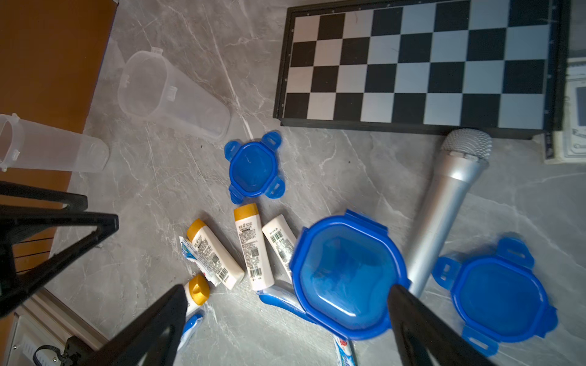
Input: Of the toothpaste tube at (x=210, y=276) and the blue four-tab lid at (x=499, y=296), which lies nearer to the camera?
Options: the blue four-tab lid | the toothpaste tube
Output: the blue four-tab lid
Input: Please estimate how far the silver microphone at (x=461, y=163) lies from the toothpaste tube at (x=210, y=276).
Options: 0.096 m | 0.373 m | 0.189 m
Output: 0.373 m
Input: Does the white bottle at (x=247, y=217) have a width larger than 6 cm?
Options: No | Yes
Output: No
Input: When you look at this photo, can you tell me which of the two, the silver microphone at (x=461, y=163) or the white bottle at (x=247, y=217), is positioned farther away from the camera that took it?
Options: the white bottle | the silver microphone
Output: the white bottle
